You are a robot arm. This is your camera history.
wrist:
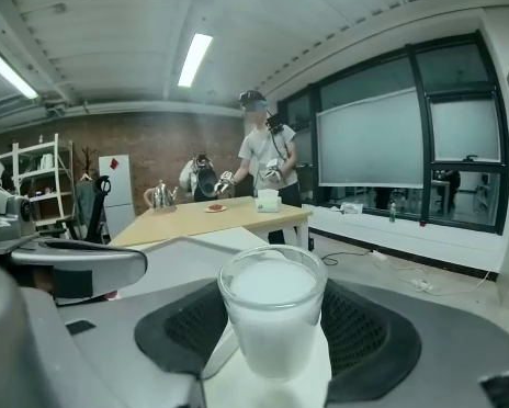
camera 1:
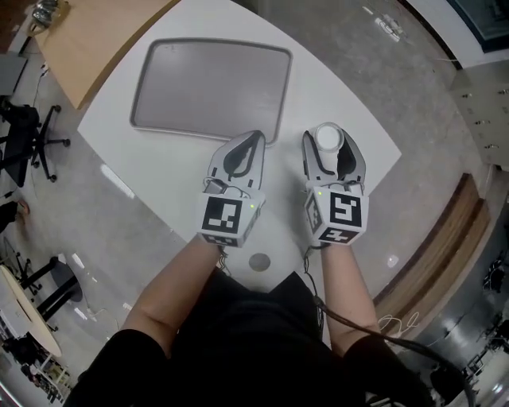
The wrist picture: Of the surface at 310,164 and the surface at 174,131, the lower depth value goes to the surface at 310,164.
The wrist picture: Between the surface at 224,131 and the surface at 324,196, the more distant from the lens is the surface at 224,131.
